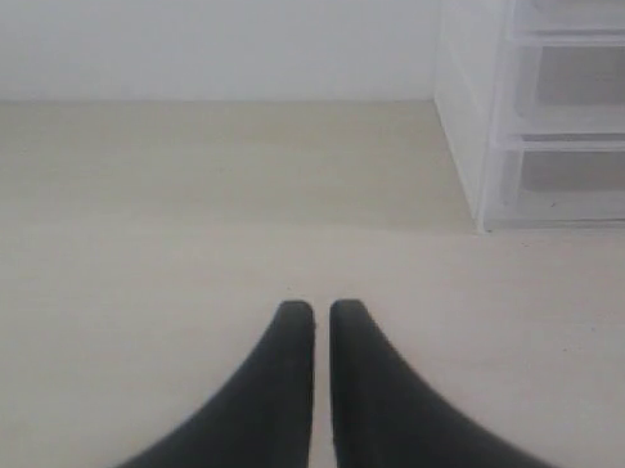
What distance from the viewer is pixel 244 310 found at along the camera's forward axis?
40.4 cm

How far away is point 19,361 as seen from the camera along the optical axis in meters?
0.37

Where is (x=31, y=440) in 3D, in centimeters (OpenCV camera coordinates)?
(-14.0, 10.3, 32.9)

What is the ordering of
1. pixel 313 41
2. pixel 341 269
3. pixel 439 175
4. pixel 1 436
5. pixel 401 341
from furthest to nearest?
pixel 313 41 → pixel 439 175 → pixel 341 269 → pixel 401 341 → pixel 1 436

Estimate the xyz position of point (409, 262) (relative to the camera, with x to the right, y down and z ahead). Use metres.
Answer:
(0.068, 0.020, 0.440)

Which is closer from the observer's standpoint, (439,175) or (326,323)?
(326,323)

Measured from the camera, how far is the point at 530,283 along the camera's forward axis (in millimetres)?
419

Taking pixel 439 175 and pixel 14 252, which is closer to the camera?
pixel 14 252

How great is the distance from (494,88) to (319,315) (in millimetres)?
351

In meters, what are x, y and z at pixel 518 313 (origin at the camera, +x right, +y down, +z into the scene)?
(0.129, 0.049, 0.396)

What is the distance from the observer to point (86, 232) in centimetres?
48.0

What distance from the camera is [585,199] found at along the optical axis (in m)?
0.46

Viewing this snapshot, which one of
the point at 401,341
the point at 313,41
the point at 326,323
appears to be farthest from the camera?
the point at 313,41

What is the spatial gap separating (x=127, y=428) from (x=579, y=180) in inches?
13.37

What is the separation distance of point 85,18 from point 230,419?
646 millimetres

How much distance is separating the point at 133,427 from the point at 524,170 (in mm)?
304

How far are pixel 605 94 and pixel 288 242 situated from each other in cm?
24.0

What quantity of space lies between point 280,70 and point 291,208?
0.22 m

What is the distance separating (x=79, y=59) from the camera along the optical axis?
660 mm

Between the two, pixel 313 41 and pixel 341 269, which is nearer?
pixel 341 269

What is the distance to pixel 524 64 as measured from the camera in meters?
0.41

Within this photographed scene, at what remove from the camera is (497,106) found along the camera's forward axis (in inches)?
16.60

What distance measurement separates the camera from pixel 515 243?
1.494 feet
